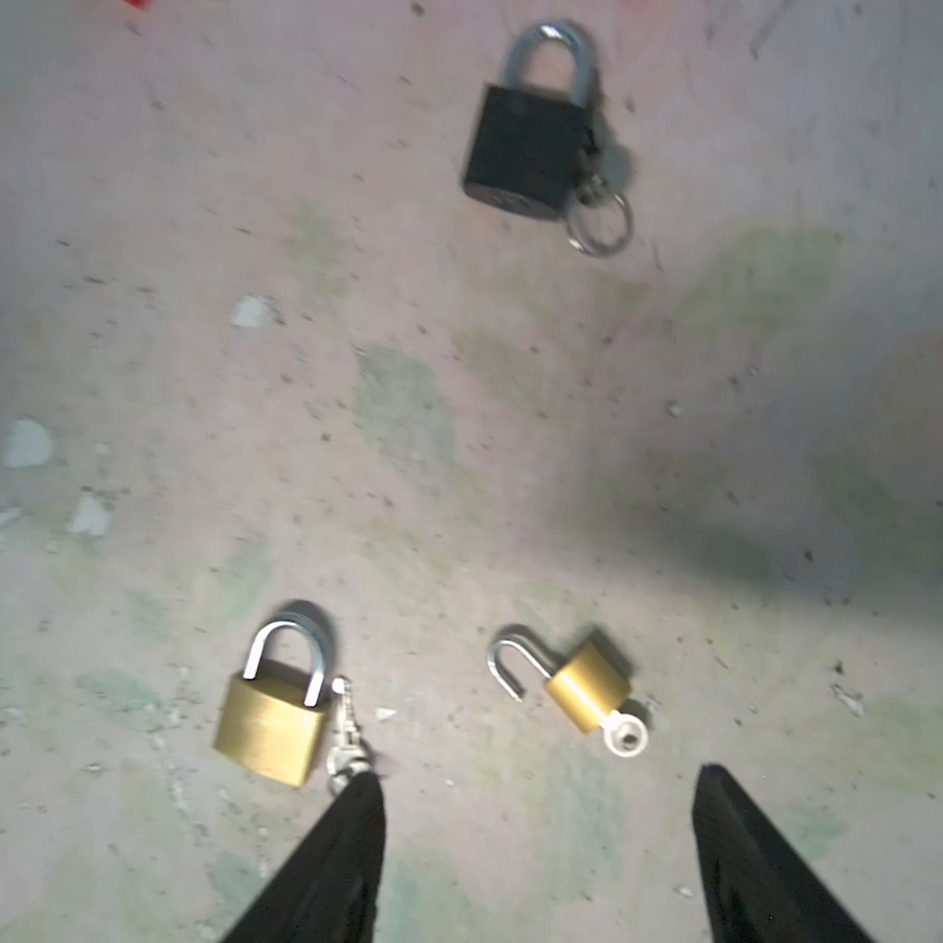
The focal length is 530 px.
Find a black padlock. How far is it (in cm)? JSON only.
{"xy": [532, 139], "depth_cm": 15.7}
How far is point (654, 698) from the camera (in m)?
0.171
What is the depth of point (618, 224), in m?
0.164
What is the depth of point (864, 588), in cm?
16.1
